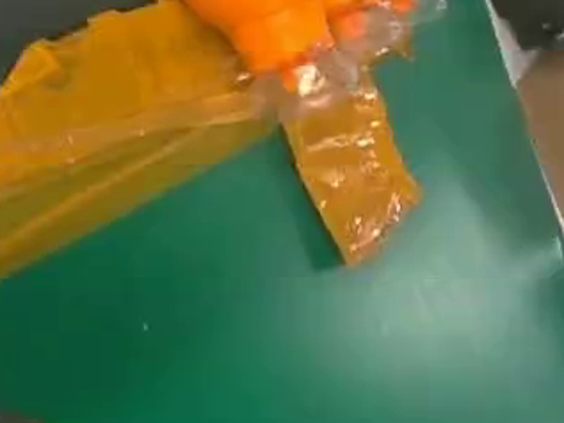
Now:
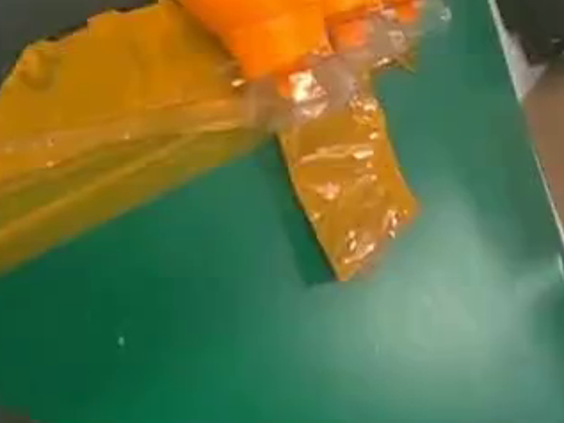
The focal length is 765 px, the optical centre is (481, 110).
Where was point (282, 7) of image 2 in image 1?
[283, 3]
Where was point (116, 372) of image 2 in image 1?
[141, 357]
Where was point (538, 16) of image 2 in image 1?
[529, 3]
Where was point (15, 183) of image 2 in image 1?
[39, 180]
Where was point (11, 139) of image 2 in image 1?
[34, 137]
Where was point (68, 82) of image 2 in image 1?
[84, 81]
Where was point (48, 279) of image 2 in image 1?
[74, 270]
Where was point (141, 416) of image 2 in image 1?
[166, 398]
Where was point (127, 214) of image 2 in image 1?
[144, 206]
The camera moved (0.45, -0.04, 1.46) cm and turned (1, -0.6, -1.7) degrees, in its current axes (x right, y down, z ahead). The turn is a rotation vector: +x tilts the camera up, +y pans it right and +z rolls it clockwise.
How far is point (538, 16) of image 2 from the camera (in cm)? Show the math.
In image 1: (529, 3)
Lens distortion: small
Without the rotation = (529, 3) rotated by (-1, 0.6, 1.7) degrees = (540, 18)
Disparity in x = 540 − 538 = 2 px, too small to triangulate
Depth ≈ 90.1 cm
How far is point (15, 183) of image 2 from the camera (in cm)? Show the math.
In image 1: (39, 180)
Lens distortion: too large to triangulate
Depth ≈ 29.8 cm
